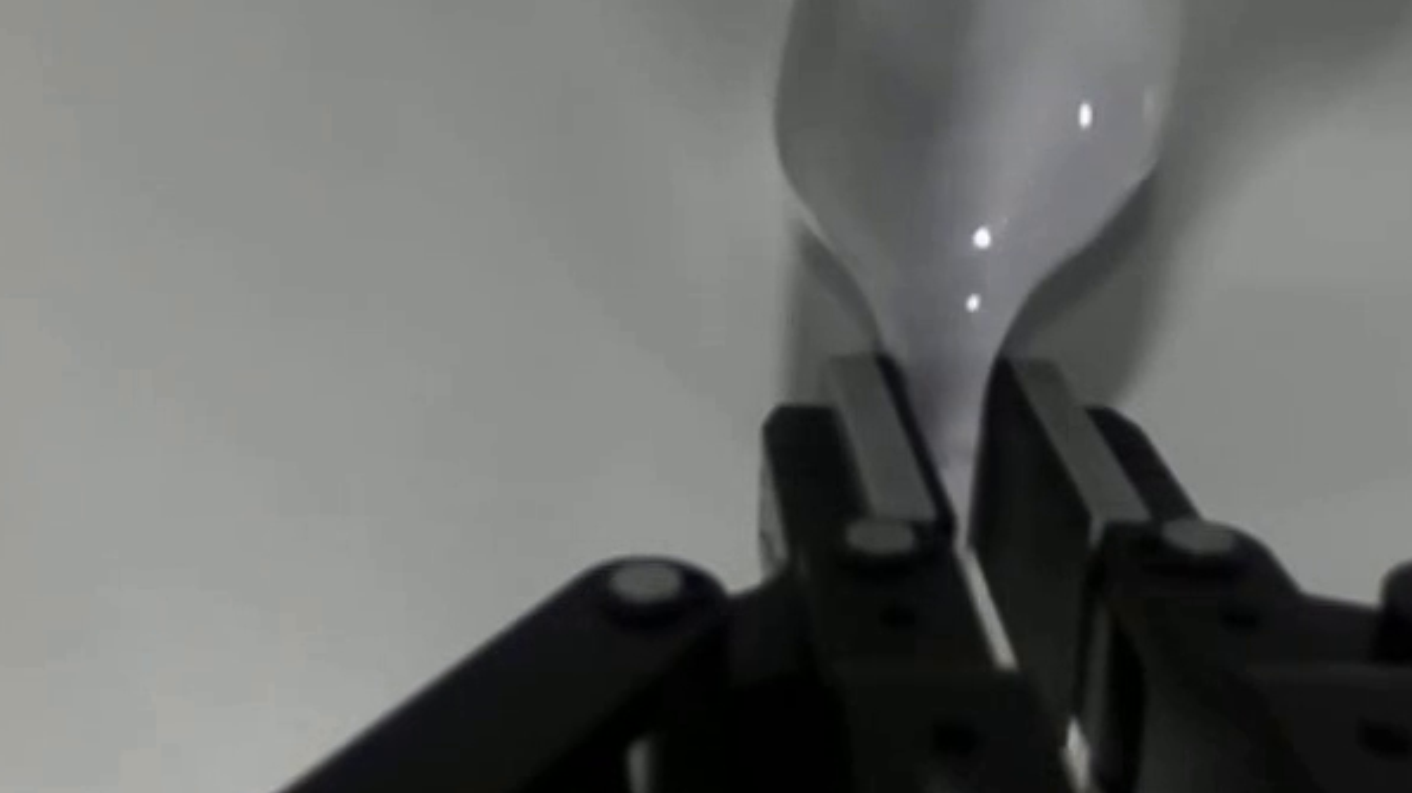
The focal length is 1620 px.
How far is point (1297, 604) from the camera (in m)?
0.120
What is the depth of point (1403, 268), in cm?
16.7
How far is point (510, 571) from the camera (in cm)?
17.3
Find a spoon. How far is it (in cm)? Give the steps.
Location: (982, 29)
Endpoints: (781, 73), (1155, 148)
Span in the image = √((1155 - 781)² + (148 - 73)²) = 381 px
Actual span ≈ 3.8 cm
Depth = focal length · actual span / span in the image = 1620 · 3.8 / 381 = 16.2 cm
